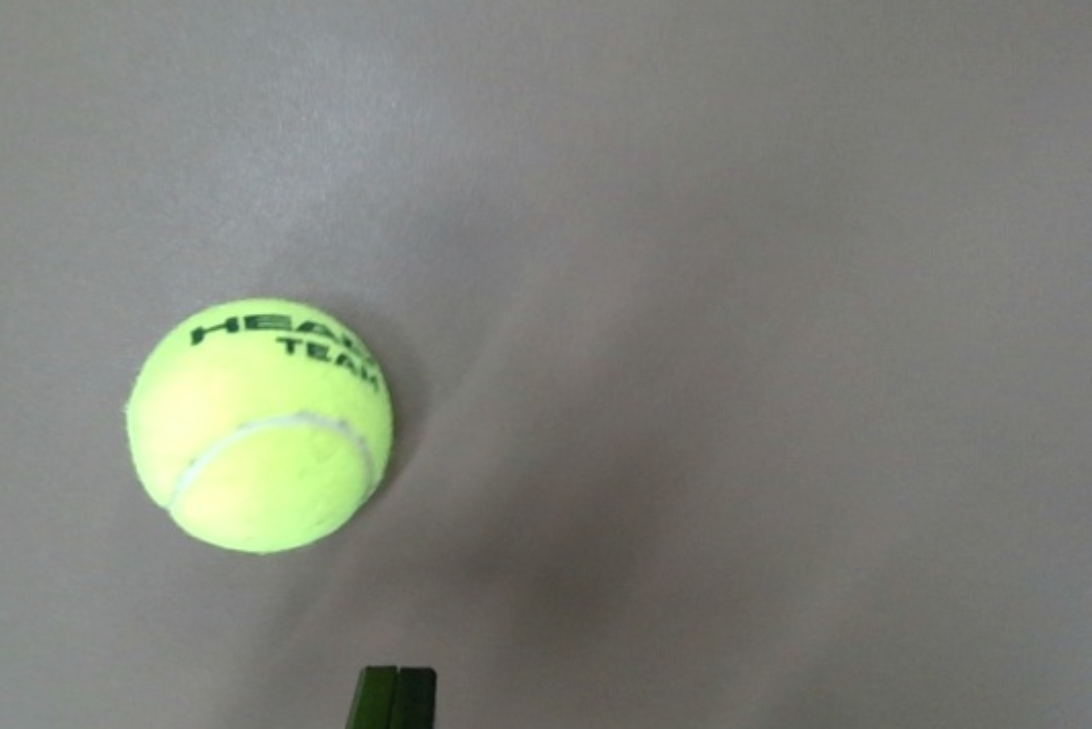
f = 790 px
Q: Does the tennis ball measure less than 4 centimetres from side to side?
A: no
